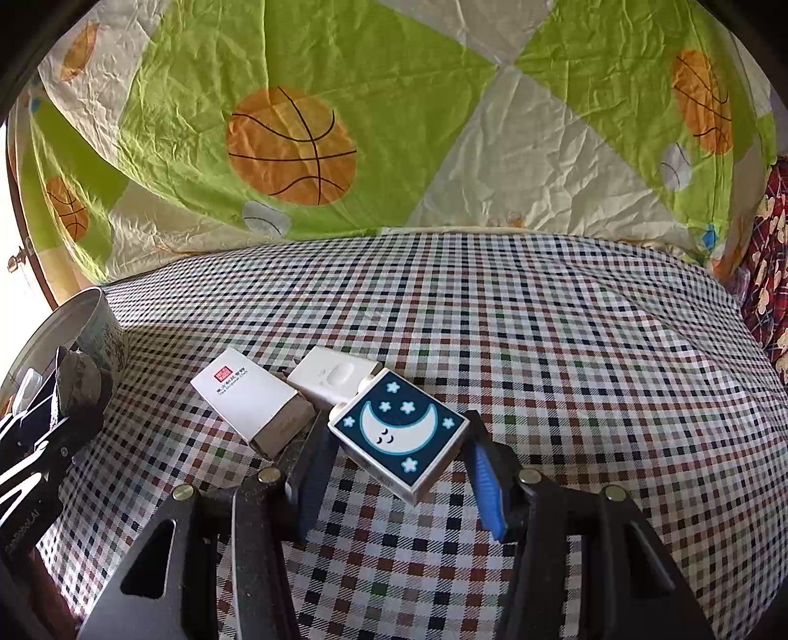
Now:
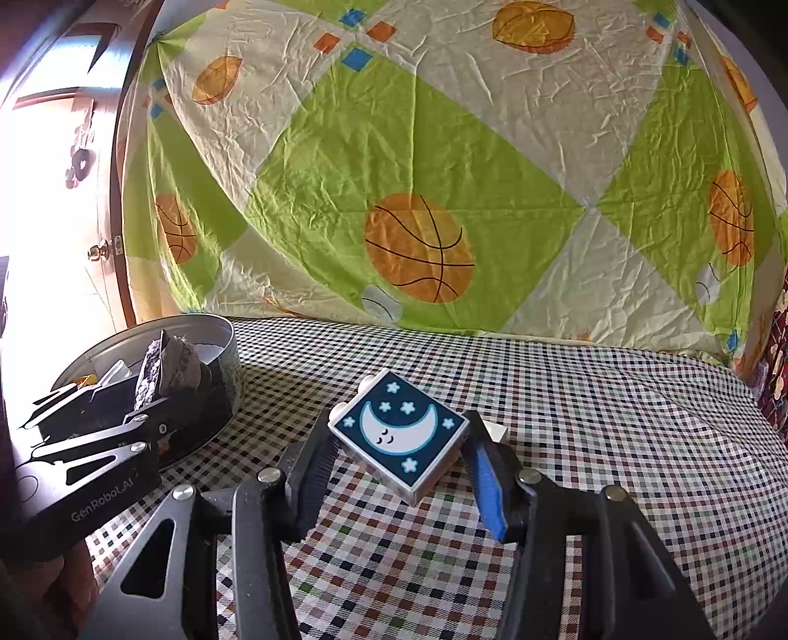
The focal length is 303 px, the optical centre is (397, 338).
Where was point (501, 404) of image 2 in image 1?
[391, 322]
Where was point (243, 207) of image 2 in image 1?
[115, 162]
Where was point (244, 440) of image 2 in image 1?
[118, 420]
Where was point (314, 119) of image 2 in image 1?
[163, 48]
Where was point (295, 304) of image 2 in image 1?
[183, 243]
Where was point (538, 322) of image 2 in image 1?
[453, 209]
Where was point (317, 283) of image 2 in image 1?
[200, 215]
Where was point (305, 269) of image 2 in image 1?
[182, 204]
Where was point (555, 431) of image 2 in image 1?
[464, 357]
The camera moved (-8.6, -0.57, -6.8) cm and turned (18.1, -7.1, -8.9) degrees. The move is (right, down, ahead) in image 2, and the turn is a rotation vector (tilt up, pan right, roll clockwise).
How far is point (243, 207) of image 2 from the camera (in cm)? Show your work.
Same point in image 1: (115, 162)
Lens distortion: too large to triangulate
Depth by eye: about 44.3 cm
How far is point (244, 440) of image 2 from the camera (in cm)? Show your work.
Same point in image 1: (118, 420)
Lens distortion: too large to triangulate
Depth by eye: about 23.6 cm
